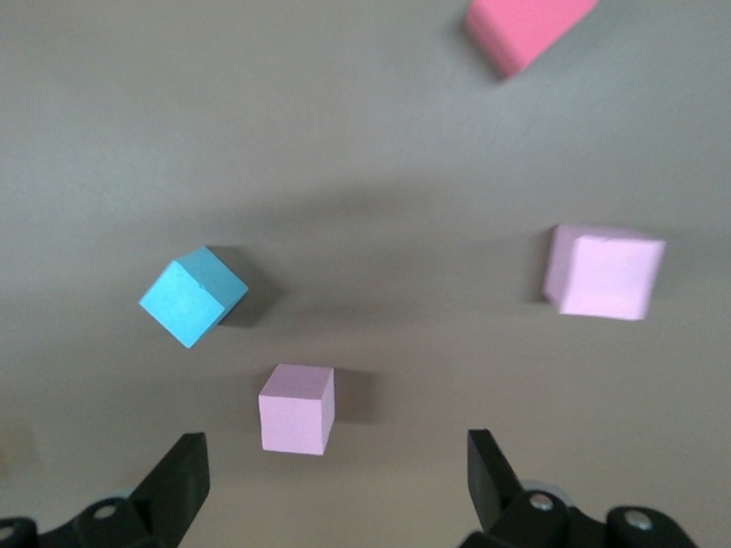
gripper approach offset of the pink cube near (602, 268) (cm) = 16.8
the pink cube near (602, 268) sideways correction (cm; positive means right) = +18.7
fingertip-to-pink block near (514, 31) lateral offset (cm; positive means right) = +11.0
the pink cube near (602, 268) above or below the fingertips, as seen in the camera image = above
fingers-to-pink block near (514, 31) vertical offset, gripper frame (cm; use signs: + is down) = -20.7
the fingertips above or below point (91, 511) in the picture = above
